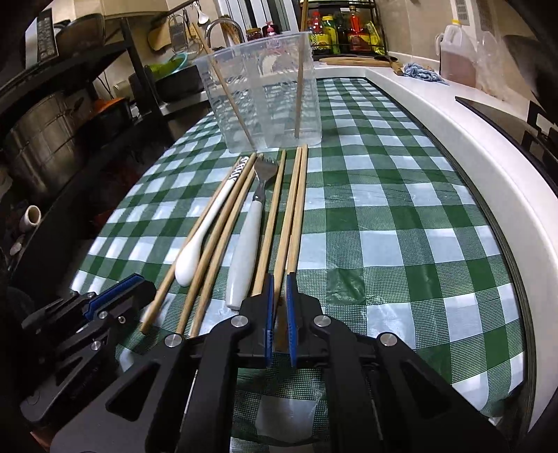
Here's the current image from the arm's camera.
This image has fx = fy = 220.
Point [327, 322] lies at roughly 7.8 centimetres from the camera.
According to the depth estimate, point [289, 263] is 15.1 centimetres from the camera.
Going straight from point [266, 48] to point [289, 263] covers 22.9 centimetres.
